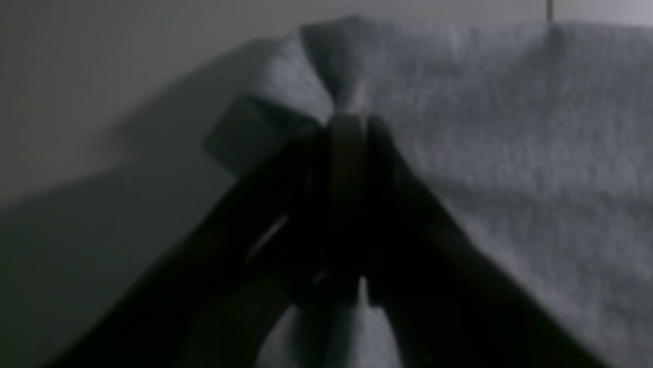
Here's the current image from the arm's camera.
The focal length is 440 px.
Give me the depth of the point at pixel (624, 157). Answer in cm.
12.7
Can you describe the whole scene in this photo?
A piece of grey fabric lies bunched up on a plain pale surface, with a raised fold near its upper edge. Dark gripper fingers reach in from the bottom and meet at the cloth. The view is dim, with soft shadows falling to the left.
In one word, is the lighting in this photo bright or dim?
Dim
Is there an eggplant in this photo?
No, there isn't one.
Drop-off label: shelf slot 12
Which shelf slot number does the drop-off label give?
The label gives shelf slot 12.
